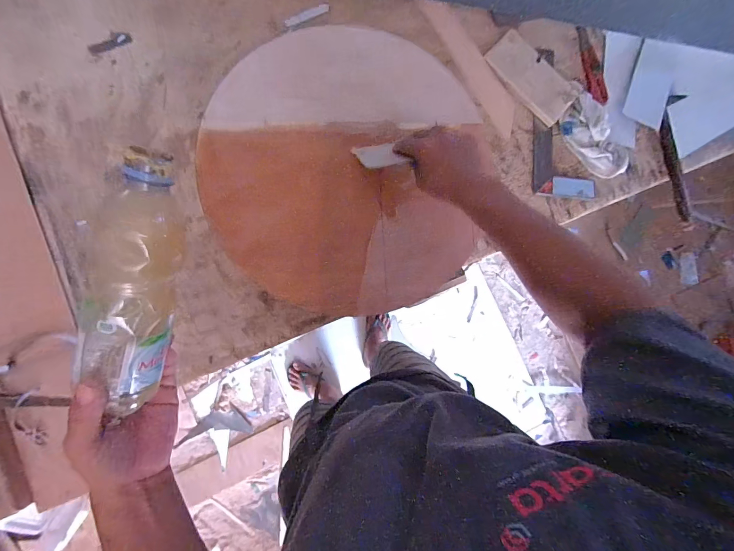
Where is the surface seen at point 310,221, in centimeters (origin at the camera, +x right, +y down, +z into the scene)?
(-9.8, -9.4, 57.0)

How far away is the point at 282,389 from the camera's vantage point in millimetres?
1301

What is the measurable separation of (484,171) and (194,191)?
51.5cm

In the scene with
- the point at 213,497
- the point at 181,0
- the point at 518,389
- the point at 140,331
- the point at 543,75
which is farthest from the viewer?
the point at 518,389

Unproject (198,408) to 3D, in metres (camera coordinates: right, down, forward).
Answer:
(-0.627, 0.495, 1.228)

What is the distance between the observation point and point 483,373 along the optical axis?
1.39 meters

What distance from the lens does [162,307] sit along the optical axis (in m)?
0.55

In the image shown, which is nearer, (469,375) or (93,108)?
(93,108)

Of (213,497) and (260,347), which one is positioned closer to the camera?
(260,347)

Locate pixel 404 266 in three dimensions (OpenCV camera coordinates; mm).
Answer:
(65, -15, 582)

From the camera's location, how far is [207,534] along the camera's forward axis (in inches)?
47.05

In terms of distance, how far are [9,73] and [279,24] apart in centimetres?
43.0

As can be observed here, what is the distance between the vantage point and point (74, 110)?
0.54m

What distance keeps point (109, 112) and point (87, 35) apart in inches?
4.89

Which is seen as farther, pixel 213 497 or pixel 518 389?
pixel 518 389

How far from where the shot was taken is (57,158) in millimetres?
533

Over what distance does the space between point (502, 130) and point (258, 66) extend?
0.45 m

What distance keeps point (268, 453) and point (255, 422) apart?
126 millimetres

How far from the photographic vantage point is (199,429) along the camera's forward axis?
1.23 meters

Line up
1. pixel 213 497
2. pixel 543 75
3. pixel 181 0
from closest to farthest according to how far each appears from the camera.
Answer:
1. pixel 181 0
2. pixel 543 75
3. pixel 213 497

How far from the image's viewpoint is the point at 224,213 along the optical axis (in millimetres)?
562

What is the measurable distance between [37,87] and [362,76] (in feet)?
1.71

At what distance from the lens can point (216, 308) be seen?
0.57m
